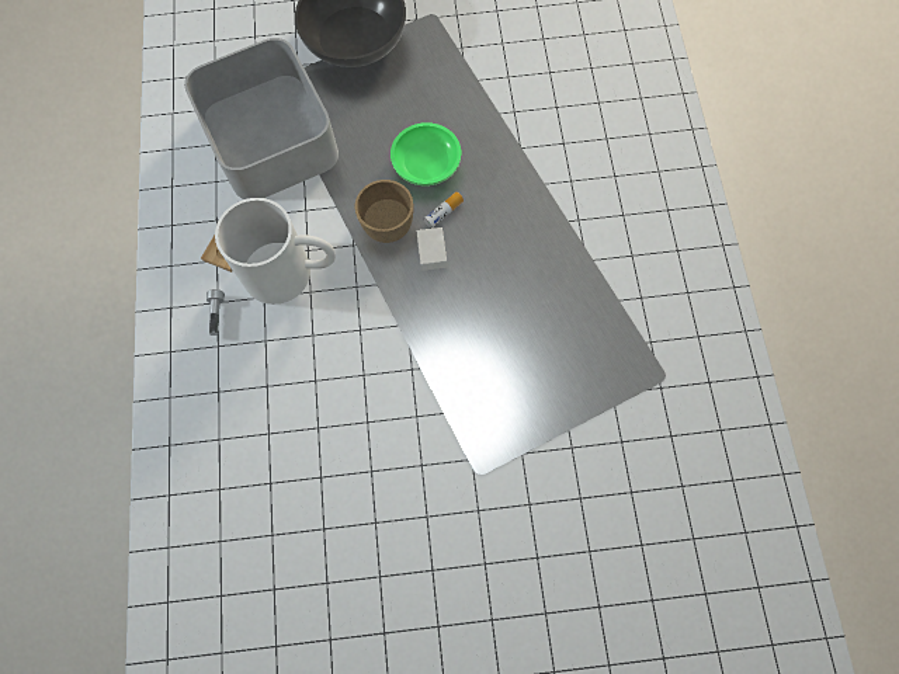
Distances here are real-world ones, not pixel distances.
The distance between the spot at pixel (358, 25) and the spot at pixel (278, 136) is 19 centimetres.
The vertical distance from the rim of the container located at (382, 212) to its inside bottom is 3 centimetres.
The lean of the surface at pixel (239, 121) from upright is 90 deg.
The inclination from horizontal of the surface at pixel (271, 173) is 90 deg.
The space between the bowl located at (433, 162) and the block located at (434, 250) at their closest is 6 centimetres.
